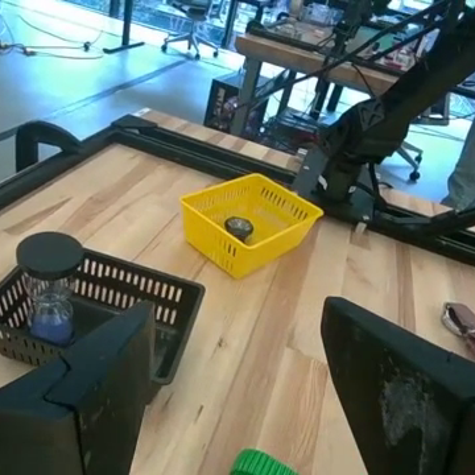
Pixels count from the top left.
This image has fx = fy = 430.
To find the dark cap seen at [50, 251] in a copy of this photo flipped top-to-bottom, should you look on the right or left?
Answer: Left
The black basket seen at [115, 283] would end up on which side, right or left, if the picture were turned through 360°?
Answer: Left
